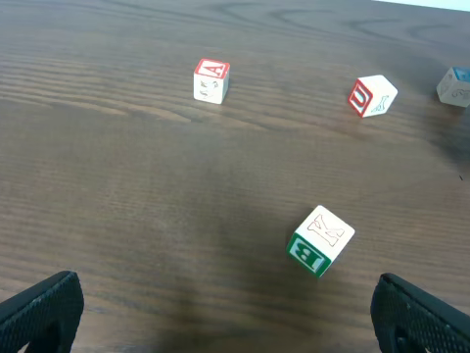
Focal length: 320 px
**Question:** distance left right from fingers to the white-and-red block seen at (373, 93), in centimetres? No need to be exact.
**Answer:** It comes to 15 cm to the right.

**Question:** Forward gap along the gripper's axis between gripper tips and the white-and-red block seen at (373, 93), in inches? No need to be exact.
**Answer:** 10 in ahead.

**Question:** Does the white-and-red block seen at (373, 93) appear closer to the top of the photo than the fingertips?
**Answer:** Yes.

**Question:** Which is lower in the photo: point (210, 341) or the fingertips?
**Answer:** Point (210, 341) is lower in the photo.

